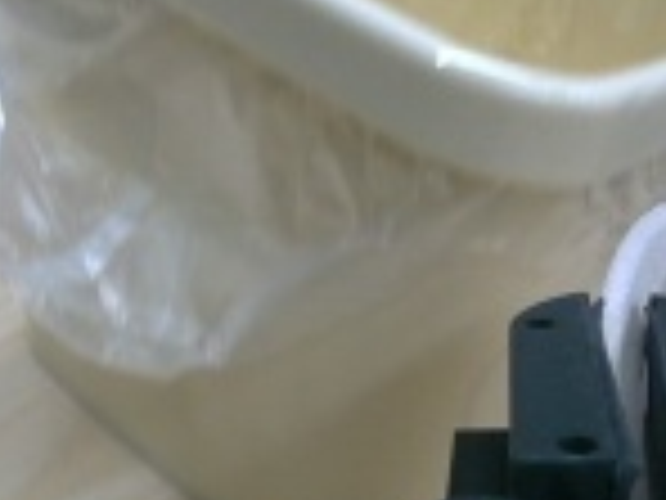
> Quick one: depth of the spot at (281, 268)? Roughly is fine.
188 mm
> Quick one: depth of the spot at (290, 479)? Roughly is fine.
230 mm
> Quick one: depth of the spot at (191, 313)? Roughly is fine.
197 mm
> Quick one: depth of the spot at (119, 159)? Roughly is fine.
216 mm
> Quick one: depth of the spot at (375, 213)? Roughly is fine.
174 mm
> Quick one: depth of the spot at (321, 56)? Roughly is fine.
165 mm
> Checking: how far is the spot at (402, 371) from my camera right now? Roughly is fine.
194 mm
